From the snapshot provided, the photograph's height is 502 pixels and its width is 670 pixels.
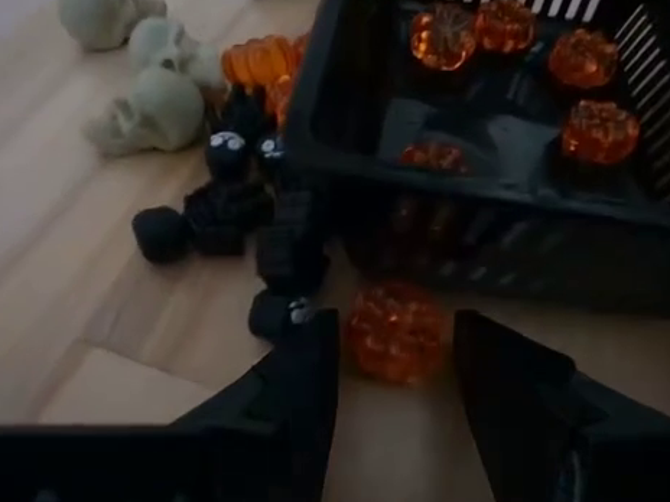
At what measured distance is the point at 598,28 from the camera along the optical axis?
189 millimetres

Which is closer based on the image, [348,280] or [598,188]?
[348,280]

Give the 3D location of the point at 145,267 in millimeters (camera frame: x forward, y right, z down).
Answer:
(122, -48, 4)

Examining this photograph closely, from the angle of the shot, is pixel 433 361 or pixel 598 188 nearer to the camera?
pixel 433 361

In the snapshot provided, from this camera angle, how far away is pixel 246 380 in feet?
0.232

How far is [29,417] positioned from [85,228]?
0.049 metres

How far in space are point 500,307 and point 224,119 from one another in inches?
3.74

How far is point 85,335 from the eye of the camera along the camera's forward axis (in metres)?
0.111

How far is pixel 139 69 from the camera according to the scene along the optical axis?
149 millimetres

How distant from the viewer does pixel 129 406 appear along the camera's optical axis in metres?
0.103

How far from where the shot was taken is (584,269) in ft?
0.315

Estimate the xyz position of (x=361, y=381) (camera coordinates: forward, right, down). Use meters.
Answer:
(0.107, 0.006, 0.030)

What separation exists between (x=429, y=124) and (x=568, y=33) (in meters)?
0.086

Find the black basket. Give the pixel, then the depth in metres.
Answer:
(534, 235), 0.086 metres

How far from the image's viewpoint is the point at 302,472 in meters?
0.066

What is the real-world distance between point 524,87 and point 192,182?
121mm

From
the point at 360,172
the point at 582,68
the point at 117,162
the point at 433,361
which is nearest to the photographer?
the point at 360,172

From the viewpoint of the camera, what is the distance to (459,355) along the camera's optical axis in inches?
3.97
